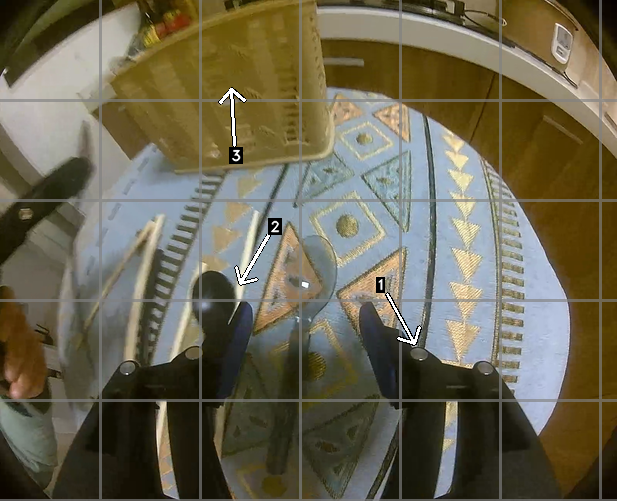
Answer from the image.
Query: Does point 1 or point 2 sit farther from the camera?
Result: Point 2
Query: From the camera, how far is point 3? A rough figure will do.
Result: 14 centimeters
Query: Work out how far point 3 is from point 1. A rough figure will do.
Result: 22 centimeters
